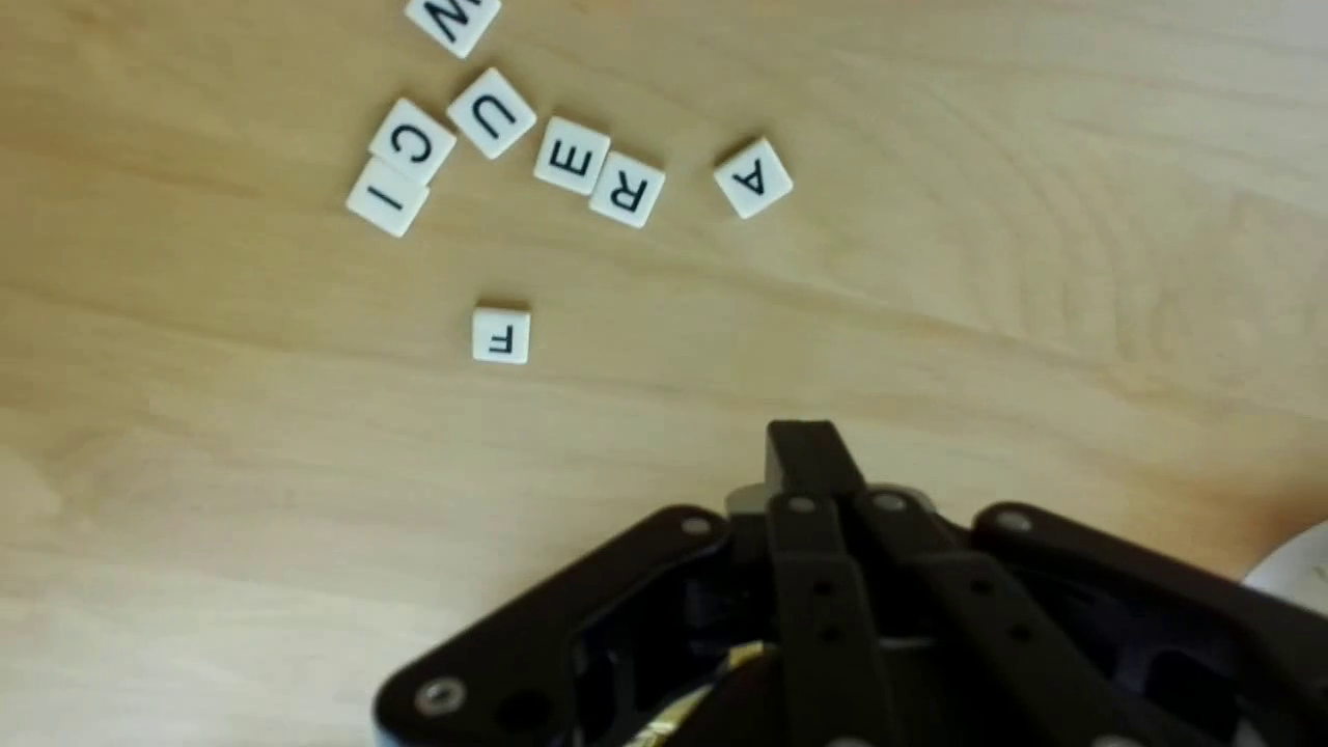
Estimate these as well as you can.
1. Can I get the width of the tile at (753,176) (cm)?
2.0 cm
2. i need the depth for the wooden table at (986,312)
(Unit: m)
0.266 m
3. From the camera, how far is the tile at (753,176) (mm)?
231 mm
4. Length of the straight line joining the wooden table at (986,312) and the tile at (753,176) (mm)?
100 mm
